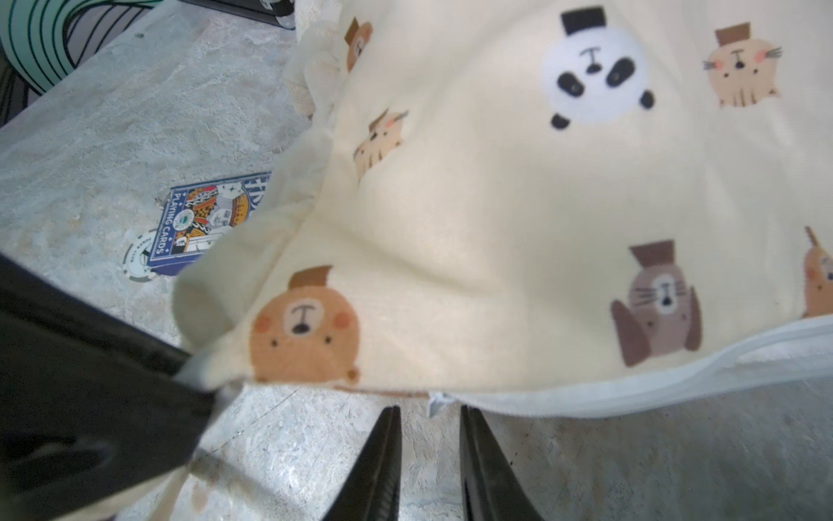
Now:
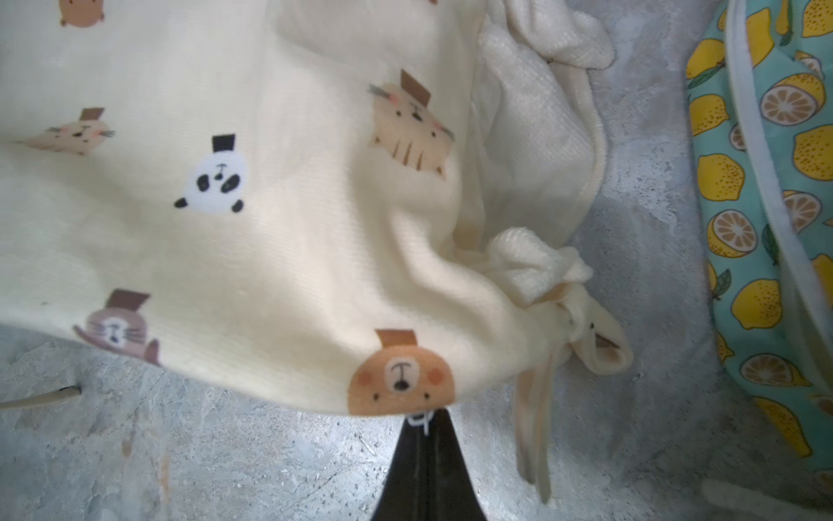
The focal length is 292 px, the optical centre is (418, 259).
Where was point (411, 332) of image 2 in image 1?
moved
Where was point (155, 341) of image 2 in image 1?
moved
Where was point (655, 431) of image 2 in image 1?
out of view
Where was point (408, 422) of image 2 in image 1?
on the gripper
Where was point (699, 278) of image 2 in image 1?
out of view
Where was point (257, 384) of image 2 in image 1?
moved
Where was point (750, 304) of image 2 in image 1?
out of view
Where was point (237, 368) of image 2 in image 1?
moved
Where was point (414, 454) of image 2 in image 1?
on the gripper
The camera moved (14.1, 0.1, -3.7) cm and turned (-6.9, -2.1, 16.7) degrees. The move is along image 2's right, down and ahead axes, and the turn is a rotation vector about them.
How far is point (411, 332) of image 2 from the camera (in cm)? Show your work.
Match in image 1: it moved, so can't triangulate
Depth ≈ 7.2 cm
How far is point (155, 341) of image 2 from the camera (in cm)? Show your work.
Match in image 1: it moved, so can't triangulate
Depth ≈ 7.0 cm
